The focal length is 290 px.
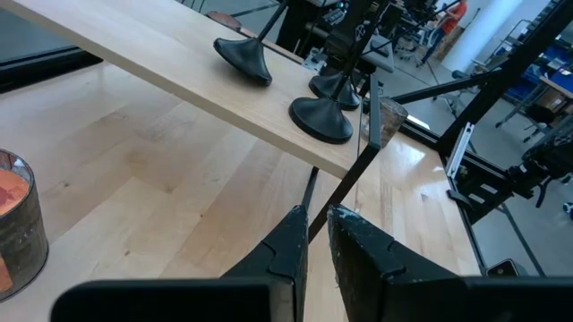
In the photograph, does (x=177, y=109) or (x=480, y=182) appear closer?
(x=177, y=109)

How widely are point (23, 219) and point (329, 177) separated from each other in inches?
15.19

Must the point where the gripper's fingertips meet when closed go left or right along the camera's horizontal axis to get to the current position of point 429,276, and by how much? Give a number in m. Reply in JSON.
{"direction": "right", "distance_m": 0.017}

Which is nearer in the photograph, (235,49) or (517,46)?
(235,49)

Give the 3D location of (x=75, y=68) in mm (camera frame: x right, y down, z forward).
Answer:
(-324, -146, 437)

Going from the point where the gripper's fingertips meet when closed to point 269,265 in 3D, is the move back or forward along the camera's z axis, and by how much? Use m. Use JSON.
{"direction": "back", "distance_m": 0.047}

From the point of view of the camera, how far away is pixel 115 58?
0.786 feet

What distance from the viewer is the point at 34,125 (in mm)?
330

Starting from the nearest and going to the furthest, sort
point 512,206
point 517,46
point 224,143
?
point 224,143
point 517,46
point 512,206

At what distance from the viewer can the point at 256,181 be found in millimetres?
410

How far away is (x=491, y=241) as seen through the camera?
227.4 cm

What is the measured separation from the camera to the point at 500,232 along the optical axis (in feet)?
8.02

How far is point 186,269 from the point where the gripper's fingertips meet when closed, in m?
0.22

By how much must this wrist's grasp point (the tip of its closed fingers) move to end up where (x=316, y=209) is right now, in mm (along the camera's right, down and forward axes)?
(30, 46, 307)

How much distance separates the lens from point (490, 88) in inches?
26.73

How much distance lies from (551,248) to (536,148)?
260.3cm

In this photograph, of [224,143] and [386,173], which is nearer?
[224,143]

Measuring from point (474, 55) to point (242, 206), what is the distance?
5.16 metres

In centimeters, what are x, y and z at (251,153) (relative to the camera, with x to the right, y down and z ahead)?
(-5.8, -1.7, 45.1)

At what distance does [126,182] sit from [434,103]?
4.72m

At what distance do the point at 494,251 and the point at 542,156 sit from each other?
1821mm

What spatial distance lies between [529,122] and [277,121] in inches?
229.51

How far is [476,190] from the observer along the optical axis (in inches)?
31.74

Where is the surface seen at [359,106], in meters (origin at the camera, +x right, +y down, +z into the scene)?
(0.089, -0.072, 0.365)

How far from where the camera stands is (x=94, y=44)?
0.24m

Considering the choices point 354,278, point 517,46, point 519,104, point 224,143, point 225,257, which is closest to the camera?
point 354,278

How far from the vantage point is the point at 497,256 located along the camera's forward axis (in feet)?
7.07
